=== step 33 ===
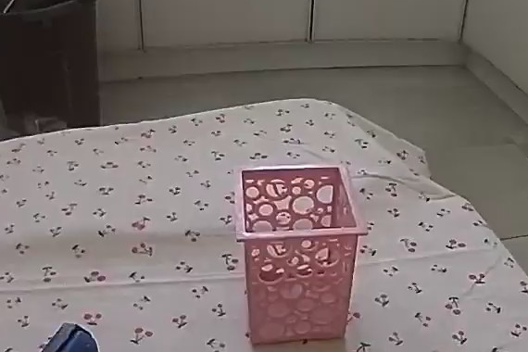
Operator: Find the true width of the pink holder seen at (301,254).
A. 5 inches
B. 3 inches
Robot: B.
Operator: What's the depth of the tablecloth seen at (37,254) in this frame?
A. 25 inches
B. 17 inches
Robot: B.
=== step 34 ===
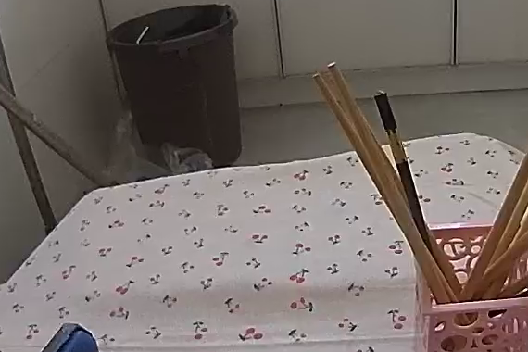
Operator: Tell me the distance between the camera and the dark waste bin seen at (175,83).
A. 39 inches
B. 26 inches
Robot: A.
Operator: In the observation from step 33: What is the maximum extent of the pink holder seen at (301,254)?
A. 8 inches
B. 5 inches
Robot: B.
